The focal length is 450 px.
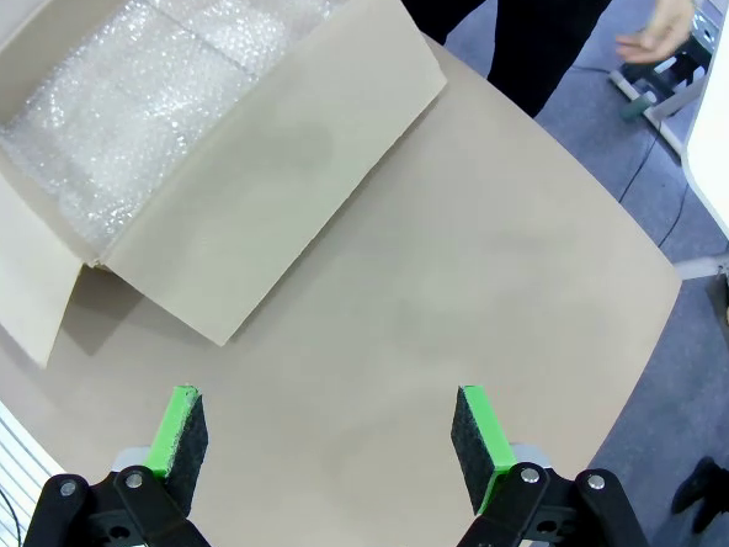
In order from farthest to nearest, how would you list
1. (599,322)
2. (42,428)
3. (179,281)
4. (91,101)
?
(599,322)
(91,101)
(42,428)
(179,281)

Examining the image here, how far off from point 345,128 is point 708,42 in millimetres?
1766

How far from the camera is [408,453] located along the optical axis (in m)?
0.39

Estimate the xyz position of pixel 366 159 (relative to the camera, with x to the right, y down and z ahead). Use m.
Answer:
(0.002, -0.096, 0.369)

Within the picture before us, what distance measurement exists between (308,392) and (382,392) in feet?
0.22

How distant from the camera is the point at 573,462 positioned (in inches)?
16.38

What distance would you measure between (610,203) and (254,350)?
16.50 inches

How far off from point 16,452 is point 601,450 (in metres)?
1.67

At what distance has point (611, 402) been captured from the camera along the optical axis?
43.1 cm

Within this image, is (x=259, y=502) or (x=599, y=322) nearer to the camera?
(x=259, y=502)

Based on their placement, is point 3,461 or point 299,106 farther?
point 3,461

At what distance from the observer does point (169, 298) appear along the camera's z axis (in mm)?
304

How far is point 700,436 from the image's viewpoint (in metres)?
1.44

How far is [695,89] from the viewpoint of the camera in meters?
1.28

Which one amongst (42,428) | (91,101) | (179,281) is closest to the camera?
(179,281)

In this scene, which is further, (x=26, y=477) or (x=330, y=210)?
(x=26, y=477)

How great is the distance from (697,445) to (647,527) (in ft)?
1.37

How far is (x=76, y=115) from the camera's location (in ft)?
1.24

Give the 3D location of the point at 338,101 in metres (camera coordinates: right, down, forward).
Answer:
(-0.021, -0.138, 0.341)

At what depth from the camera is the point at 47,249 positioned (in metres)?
0.28

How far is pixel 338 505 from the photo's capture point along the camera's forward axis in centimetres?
37.8

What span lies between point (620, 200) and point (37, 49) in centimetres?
173.0

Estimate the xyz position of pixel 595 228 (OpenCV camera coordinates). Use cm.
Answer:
(25.9, -5.2, 45.3)
